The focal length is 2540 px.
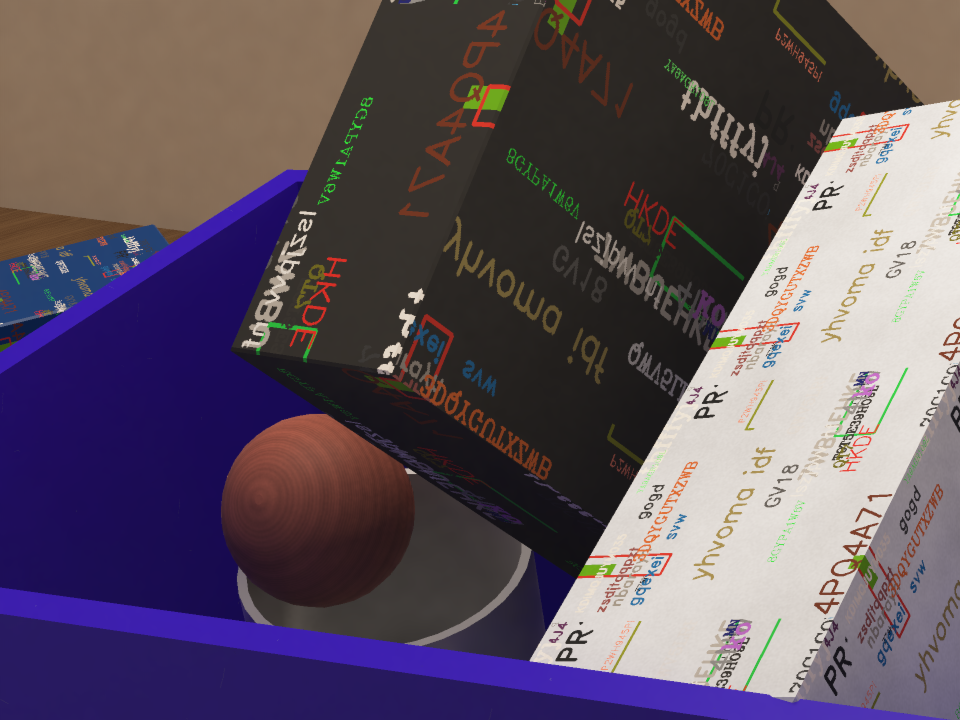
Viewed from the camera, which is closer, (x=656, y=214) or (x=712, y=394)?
(x=712, y=394)

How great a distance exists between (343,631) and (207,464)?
7.2 cm

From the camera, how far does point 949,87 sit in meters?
3.45

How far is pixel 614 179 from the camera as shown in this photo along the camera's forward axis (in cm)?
67.0

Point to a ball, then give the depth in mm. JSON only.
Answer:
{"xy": [316, 512], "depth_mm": 750}

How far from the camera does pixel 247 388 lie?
857 millimetres

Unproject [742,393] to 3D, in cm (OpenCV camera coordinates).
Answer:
(6.2, 0.8, 60.4)

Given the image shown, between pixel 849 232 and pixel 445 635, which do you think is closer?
pixel 849 232

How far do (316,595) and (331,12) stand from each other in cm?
339.7

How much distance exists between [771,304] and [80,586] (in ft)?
0.87

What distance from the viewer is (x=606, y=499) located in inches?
26.81

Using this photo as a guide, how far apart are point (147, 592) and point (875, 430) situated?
32.2 cm

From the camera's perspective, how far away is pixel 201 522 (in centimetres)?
83.9

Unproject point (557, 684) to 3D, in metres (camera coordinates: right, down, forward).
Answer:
(0.016, 0.068, 0.531)

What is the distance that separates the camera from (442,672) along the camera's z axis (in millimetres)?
543

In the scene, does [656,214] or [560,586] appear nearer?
[656,214]

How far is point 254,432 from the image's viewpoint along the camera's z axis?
2.830 ft

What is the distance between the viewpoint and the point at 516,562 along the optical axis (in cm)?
80.8
